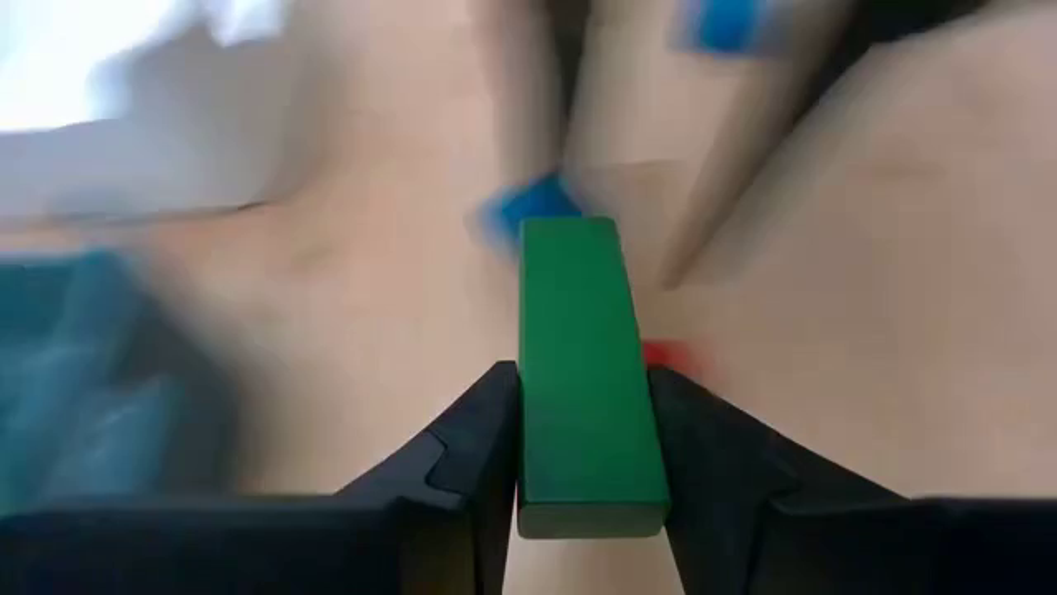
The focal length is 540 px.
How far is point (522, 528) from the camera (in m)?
0.087
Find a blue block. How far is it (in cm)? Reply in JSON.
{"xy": [540, 199], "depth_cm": 19.5}
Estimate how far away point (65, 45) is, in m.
0.292
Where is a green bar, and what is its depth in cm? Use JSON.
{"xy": [592, 490], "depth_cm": 8.3}
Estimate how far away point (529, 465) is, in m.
0.085
